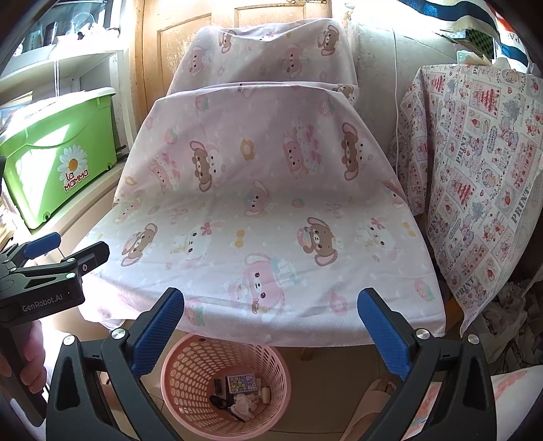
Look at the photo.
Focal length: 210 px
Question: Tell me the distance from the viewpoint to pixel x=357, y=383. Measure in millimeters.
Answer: 428 millimetres

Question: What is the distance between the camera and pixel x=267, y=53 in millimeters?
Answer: 353 millimetres

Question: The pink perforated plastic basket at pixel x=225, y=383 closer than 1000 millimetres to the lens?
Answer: yep

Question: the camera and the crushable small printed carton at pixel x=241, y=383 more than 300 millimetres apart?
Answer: yep

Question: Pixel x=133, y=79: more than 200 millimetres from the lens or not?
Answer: yep

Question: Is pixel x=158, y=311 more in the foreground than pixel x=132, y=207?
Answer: yep

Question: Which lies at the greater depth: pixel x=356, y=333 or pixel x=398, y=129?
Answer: pixel x=398, y=129

